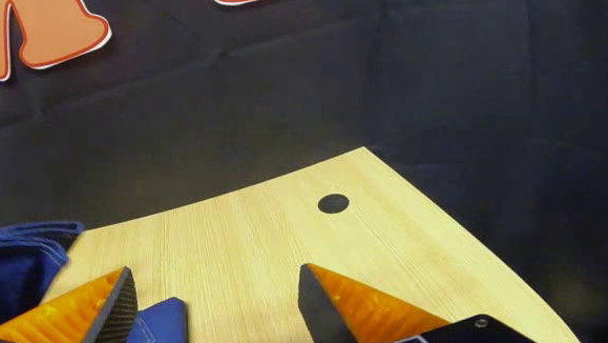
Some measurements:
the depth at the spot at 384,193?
Estimated at 24.0 inches.
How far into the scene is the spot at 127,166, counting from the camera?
I'd say 21.2 inches.
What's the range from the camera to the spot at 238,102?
Roughly 21.6 inches from the viewpoint.
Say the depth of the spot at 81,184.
20.5 inches or so.
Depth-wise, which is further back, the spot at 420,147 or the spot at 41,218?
Farther: the spot at 420,147
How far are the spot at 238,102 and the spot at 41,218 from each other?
Just about 19.2 inches.
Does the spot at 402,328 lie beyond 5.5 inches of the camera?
nope
